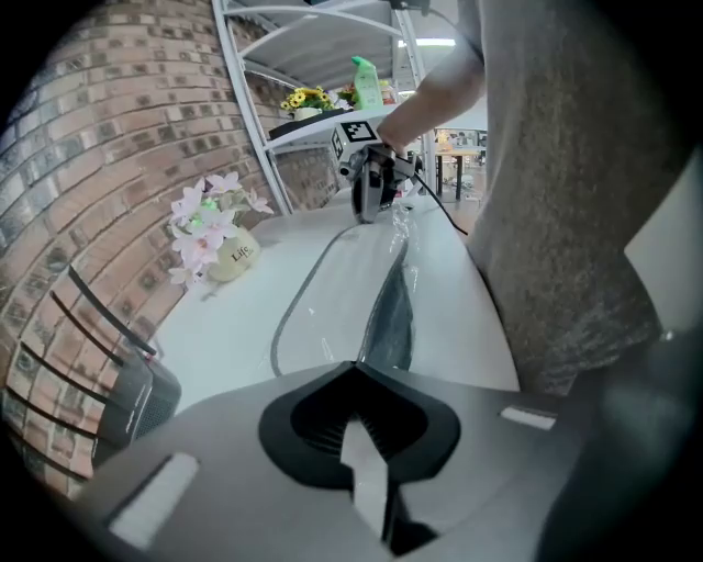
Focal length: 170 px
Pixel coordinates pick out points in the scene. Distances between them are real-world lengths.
Tell me the distance between point [427, 358] and point [246, 271]. Answer in a sentence.
Going straight from point [427, 358] to point [246, 271] covers 35.0 centimetres.
Tell me the distance between point [410, 158] and point [461, 279]. Answer in a sentence.
Going straight from point [410, 158] to point [461, 279] covers 25.7 centimetres.
Tell me the distance between point [415, 226] and point [447, 226]. Answer in a sentence.
Going straight from point [415, 226] to point [447, 226] covers 6.1 centimetres.
Point [415, 226] nearer to the lens than point [427, 358]? Reply YES or NO.
NO
Is it point [410, 158] or point [461, 279] that's farther from the camera? Answer in a sentence.
Of point [410, 158] and point [461, 279], the one sitting further away is point [410, 158].
Can you tell me which is farther away, point [246, 271] or point [493, 326]? Answer in a sentence.
Between point [246, 271] and point [493, 326], the object deeper in the scene is point [246, 271].
